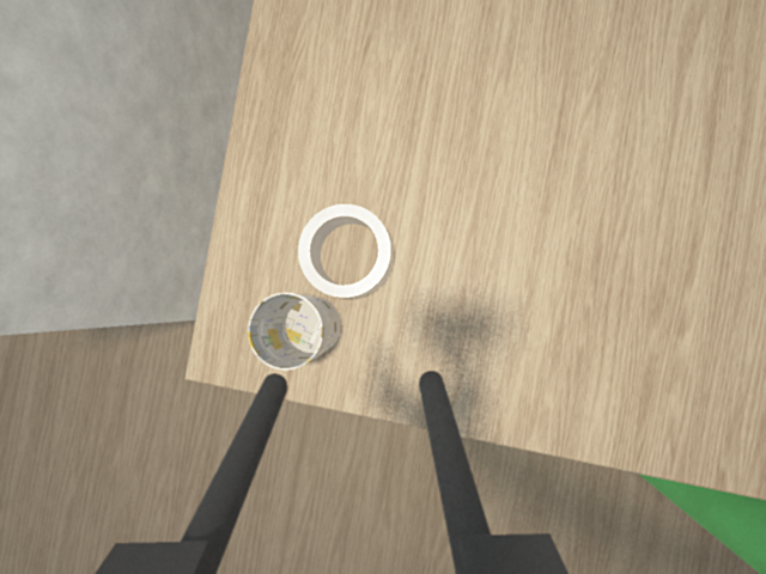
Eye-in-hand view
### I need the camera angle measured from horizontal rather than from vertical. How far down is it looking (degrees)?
Approx. 84°.

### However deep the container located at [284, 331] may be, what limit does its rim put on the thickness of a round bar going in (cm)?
Approx. 7.1 cm.

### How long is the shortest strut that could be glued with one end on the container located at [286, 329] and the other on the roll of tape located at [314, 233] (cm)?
Approx. 0.9 cm.

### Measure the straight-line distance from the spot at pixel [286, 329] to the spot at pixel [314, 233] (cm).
Approx. 12.4 cm.

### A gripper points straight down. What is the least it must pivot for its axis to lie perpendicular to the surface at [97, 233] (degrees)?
Approx. 90°.

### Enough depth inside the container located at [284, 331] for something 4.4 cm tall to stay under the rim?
Yep.

